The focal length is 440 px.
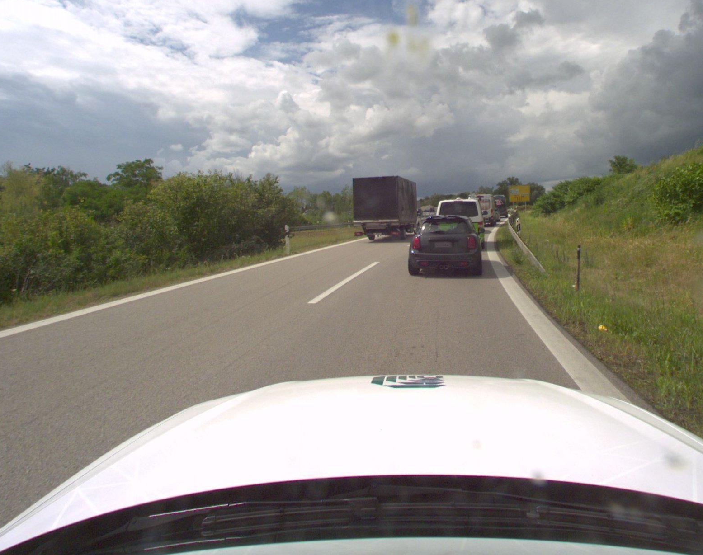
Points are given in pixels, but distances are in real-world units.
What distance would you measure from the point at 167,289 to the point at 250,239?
1421 cm

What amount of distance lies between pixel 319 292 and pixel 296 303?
102 cm

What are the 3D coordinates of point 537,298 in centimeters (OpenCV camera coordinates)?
(320, 37, 734)

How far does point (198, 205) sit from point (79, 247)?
5.18m

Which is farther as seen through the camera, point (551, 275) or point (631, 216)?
point (631, 216)

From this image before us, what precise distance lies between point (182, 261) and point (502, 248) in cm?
1302

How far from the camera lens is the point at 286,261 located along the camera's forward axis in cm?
1480

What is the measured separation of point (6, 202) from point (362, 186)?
5716 cm

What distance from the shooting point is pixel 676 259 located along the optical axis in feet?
29.0

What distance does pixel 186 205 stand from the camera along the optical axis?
67.2ft

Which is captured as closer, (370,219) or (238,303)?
(238,303)

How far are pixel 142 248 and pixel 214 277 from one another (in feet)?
30.2

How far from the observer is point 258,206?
25.8 m

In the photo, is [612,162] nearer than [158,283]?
No

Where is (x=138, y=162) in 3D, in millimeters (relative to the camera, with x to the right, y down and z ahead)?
(-32657, -17867, 70338)

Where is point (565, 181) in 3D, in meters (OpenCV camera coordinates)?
(32.53, -14.02, 61.88)

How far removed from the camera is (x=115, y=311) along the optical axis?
7.70m

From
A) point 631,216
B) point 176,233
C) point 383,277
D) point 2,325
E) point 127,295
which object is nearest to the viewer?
point 2,325

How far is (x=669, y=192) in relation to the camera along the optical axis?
1628 centimetres

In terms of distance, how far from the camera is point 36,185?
214 ft

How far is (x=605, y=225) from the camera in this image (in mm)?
20996

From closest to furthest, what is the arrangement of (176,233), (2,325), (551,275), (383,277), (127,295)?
(2,325)
(551,275)
(127,295)
(383,277)
(176,233)

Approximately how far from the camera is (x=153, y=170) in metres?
66.2
